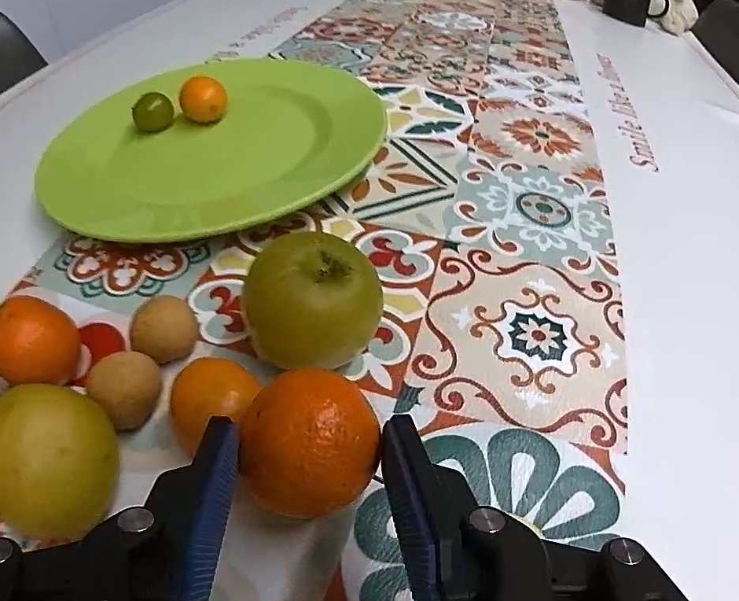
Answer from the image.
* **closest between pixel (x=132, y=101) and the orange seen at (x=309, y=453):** the orange seen at (x=309, y=453)
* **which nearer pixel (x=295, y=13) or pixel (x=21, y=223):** pixel (x=21, y=223)
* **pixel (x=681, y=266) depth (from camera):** 0.23 m
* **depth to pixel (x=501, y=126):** 0.32 m
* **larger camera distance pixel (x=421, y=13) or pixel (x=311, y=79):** pixel (x=421, y=13)
